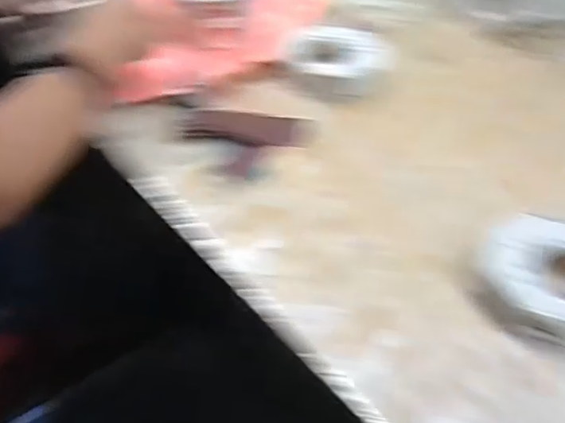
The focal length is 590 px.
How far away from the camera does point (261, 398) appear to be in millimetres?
1045

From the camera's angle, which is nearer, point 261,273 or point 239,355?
point 261,273

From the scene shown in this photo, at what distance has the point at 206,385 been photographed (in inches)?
40.91

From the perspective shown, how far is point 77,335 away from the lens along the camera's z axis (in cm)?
95.0

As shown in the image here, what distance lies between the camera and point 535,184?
626mm

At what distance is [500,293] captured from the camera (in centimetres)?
49.5

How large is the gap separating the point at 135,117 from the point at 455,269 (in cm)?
37.8

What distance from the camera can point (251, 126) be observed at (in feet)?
2.204

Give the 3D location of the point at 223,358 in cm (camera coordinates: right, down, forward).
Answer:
(-10.6, 26.4, 104.9)

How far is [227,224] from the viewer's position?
575mm

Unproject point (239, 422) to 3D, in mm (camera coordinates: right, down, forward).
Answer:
(-77, 374, 1039)

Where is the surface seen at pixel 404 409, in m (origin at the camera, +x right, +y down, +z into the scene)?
(0.091, 0.148, 0.439)

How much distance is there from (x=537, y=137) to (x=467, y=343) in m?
0.292

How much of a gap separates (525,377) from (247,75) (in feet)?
1.473

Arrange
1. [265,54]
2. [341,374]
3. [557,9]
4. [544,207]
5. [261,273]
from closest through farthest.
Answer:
[341,374], [261,273], [544,207], [265,54], [557,9]

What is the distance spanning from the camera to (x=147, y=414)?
1005 mm

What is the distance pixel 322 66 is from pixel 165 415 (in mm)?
658

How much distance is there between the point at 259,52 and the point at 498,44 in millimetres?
319

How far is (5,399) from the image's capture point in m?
0.880

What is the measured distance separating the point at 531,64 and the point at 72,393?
2.750 feet

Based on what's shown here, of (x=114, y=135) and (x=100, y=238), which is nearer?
(x=114, y=135)

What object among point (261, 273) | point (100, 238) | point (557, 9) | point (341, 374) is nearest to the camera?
point (341, 374)

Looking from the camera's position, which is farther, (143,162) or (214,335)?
(214,335)
